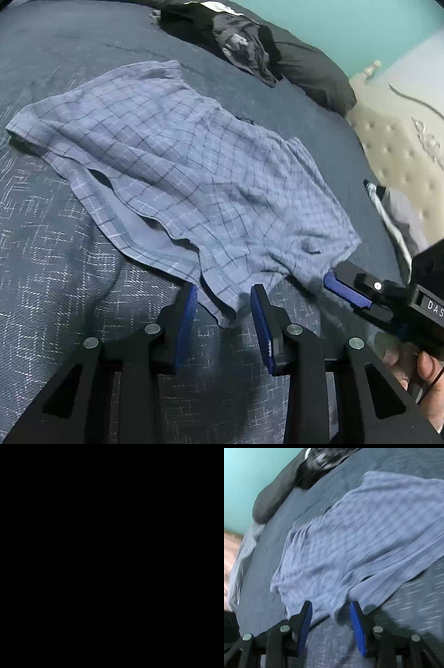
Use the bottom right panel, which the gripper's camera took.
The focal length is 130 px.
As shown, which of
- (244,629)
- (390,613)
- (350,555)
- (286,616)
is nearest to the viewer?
(390,613)

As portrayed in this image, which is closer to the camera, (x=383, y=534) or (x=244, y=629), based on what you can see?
(x=383, y=534)

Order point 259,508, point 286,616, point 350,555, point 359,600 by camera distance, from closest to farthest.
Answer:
point 359,600
point 350,555
point 286,616
point 259,508

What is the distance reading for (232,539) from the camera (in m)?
1.67

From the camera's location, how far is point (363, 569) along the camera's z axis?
0.516 ft

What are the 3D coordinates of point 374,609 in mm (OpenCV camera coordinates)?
(44, 54, 125)

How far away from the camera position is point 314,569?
245 millimetres

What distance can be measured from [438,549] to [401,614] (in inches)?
3.02

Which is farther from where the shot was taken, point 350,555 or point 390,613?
point 350,555

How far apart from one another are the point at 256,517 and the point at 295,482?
0.76m

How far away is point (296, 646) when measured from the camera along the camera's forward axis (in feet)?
0.20

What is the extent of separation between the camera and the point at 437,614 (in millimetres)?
75

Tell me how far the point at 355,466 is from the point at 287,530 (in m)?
0.36

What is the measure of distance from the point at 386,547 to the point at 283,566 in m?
0.30

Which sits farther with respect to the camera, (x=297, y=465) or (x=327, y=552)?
(x=297, y=465)

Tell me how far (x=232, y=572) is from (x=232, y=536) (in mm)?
1039

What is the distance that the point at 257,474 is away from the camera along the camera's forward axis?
0.97 metres

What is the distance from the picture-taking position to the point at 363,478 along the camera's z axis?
0.24m

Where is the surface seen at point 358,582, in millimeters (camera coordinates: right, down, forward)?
(30, 29, 153)

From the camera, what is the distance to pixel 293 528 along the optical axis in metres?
0.43

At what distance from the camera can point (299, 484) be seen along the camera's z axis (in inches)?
22.49

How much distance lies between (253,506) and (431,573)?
146.2cm

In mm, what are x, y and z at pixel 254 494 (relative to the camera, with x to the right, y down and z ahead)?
(-920, -785, 1183)
